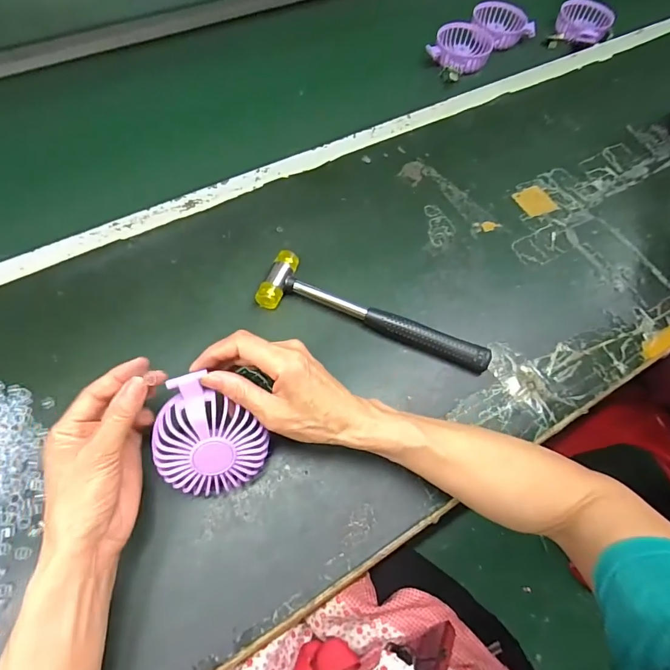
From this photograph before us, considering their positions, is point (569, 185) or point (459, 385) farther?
point (569, 185)

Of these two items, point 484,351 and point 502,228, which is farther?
point 502,228

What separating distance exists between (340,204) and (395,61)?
0.35 m

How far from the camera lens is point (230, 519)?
347mm

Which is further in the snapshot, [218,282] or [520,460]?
[218,282]

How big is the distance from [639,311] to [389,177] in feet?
1.08

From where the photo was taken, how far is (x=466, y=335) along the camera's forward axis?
0.45m

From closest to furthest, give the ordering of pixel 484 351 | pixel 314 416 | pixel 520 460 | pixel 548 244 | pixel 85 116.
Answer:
pixel 314 416 < pixel 520 460 < pixel 484 351 < pixel 548 244 < pixel 85 116

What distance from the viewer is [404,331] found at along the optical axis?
1.380 feet

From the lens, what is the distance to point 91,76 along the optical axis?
593 mm

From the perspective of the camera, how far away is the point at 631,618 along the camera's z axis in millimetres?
236

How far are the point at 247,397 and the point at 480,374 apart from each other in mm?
242

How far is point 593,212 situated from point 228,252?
1.514ft

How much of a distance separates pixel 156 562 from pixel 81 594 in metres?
0.07

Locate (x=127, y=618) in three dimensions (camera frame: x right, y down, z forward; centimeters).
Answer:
(-15.7, 21.4, 31.5)

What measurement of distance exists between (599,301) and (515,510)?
0.914 ft

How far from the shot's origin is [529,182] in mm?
546

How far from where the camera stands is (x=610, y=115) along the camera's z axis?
63.4 cm

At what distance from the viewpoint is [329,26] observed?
0.72 meters

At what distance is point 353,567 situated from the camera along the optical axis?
0.34 m

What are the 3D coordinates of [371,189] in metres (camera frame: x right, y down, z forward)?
(0.045, -0.178, 0.508)

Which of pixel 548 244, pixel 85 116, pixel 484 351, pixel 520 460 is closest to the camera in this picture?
pixel 520 460

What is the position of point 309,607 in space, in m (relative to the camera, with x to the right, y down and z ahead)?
(-0.020, 0.216, 0.330)
